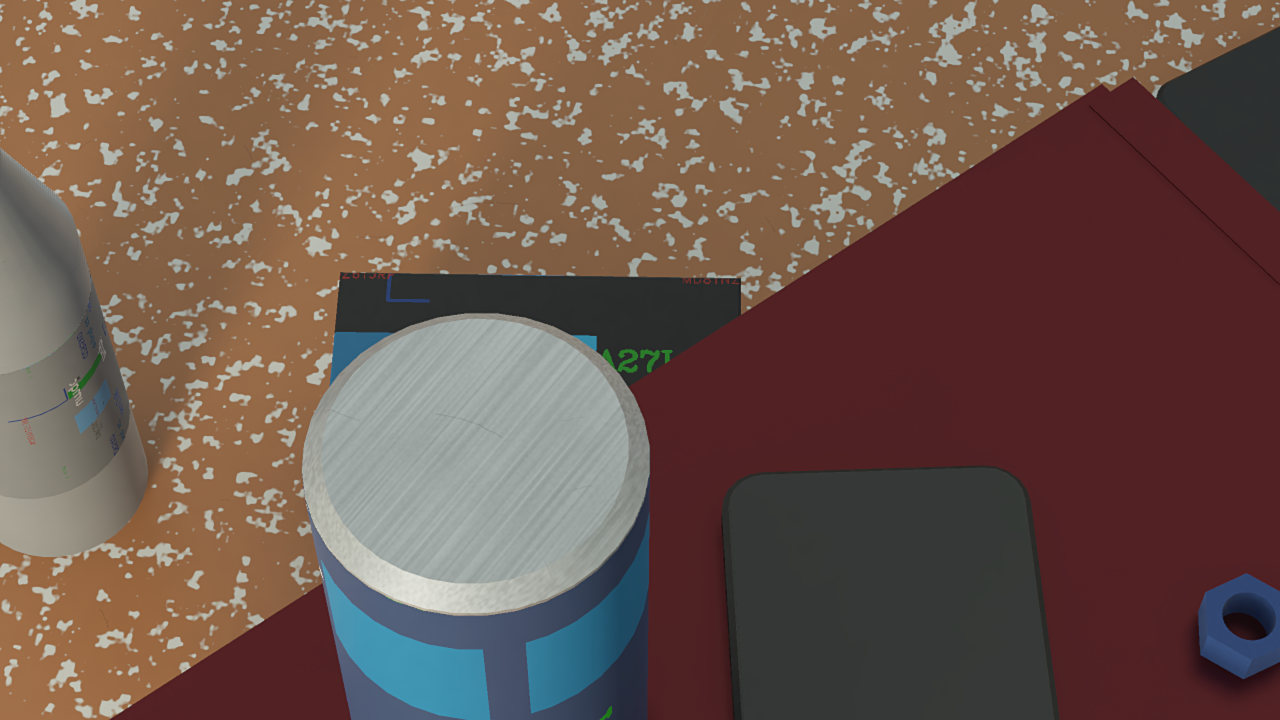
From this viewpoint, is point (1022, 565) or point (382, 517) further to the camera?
point (1022, 565)

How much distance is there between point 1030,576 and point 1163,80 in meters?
0.44

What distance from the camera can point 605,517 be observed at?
496 millimetres

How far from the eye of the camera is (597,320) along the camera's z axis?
86.4cm

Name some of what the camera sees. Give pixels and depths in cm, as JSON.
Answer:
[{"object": "nut", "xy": [1227, 643], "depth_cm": 60.7}]

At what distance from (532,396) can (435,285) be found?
14.35 inches

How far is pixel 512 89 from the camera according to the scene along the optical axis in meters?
1.01

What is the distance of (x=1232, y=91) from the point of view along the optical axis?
3.268 feet

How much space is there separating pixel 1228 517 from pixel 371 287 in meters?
0.33

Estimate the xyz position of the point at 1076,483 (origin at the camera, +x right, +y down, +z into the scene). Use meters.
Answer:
(0.105, 0.030, 0.641)

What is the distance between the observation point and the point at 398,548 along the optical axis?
493mm

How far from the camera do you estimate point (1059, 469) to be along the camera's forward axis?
2.110ft

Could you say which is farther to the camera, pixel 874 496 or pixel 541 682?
pixel 874 496

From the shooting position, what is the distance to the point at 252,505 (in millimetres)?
914

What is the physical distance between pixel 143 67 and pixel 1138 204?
1.521 ft

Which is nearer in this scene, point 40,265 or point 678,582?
point 678,582

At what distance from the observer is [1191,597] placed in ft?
2.05

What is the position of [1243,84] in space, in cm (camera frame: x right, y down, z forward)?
(22.5, -10.3, 99.8)
